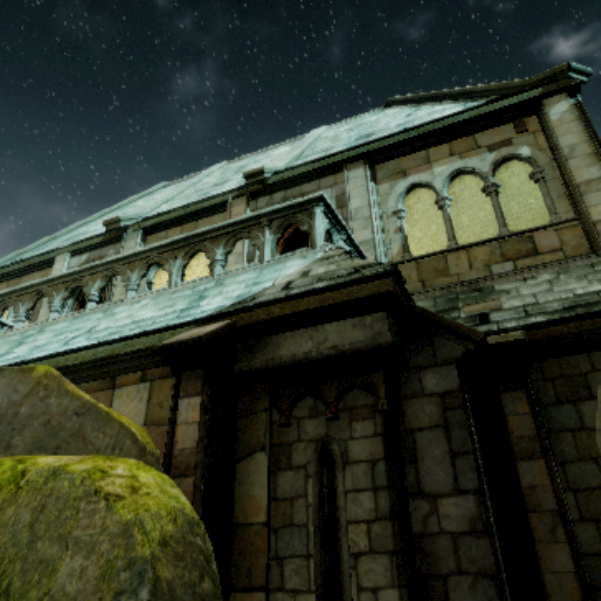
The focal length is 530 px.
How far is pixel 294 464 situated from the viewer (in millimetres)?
6358

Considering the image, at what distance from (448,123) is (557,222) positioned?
3.30 metres

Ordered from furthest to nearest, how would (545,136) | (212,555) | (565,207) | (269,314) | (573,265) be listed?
(545,136) > (565,207) > (573,265) > (269,314) > (212,555)

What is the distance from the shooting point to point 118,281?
13.8m

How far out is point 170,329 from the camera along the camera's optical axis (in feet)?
24.6

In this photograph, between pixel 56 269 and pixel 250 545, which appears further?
pixel 56 269

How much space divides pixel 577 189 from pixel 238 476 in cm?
763

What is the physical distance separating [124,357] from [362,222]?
572 cm

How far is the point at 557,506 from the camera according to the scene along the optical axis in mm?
6782

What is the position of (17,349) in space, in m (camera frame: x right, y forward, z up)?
(-5.09, 9.66, -0.81)

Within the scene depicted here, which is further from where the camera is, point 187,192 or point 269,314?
point 187,192

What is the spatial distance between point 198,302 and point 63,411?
311cm

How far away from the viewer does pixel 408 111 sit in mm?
15296

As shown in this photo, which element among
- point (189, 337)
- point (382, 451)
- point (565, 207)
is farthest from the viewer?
point (565, 207)

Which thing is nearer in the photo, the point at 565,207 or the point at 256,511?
the point at 256,511

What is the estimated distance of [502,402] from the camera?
24.6ft

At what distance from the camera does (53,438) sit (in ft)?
17.1

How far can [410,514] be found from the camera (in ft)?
19.7

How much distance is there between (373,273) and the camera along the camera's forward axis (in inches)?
251

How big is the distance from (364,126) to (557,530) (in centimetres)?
1225

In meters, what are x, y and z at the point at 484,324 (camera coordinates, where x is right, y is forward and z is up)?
(2.78, 8.20, -0.31)

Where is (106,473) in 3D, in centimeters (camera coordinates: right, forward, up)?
(-124, 357, -107)

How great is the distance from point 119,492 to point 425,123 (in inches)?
412
